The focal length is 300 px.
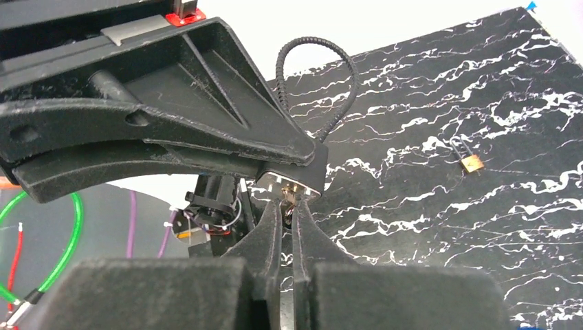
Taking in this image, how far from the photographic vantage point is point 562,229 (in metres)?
0.469

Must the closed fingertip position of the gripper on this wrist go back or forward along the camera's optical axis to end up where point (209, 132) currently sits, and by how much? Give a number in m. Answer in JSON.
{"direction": "back", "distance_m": 0.028}

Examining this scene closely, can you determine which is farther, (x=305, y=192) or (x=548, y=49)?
(x=548, y=49)

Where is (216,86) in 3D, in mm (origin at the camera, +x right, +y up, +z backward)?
(-33, 36, -132)

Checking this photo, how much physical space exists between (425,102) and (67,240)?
73.9 centimetres

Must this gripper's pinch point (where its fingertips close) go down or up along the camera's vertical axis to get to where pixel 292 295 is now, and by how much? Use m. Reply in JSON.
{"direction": "down", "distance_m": 0.184}

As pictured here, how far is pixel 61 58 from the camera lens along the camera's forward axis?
0.321ft

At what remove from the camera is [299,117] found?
613mm

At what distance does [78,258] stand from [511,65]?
3.036 feet

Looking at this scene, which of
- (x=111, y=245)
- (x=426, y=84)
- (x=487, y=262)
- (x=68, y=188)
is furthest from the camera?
(x=426, y=84)

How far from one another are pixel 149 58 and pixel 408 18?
68.0cm

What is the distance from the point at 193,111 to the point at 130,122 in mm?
26

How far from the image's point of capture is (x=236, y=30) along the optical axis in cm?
58.5

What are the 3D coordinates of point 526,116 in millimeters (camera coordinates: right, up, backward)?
(443, 97, -557)

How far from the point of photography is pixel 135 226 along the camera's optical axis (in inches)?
21.73

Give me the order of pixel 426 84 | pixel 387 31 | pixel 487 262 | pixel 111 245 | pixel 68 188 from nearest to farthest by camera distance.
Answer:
1. pixel 68 188
2. pixel 487 262
3. pixel 111 245
4. pixel 426 84
5. pixel 387 31

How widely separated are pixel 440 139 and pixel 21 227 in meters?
0.819

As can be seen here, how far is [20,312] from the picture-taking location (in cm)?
49.7

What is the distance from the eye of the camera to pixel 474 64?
2.031 feet

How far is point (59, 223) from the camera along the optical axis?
22.41 inches

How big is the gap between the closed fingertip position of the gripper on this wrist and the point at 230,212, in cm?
29.3

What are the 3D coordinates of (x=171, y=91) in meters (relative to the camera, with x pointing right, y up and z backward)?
(-0.052, 0.033, -0.127)

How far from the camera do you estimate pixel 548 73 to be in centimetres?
59.1

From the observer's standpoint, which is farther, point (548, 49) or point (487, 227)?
point (548, 49)

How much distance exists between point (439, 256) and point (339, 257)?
1.519 ft

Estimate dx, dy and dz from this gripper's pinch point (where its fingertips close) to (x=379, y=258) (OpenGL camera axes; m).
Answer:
(0.143, -0.127, -0.334)

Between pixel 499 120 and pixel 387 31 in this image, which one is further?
pixel 387 31
